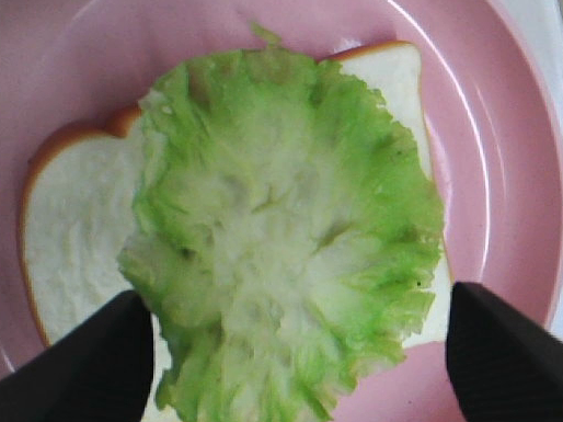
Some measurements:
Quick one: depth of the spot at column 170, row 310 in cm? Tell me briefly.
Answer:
12.9 centimetres.
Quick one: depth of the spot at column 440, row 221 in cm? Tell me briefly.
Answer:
18.0 centimetres.
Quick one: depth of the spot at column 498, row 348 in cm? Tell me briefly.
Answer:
9.6 centimetres.
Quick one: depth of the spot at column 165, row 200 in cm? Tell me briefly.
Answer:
14.1 centimetres.
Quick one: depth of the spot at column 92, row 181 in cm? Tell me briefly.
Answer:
14.3 centimetres.
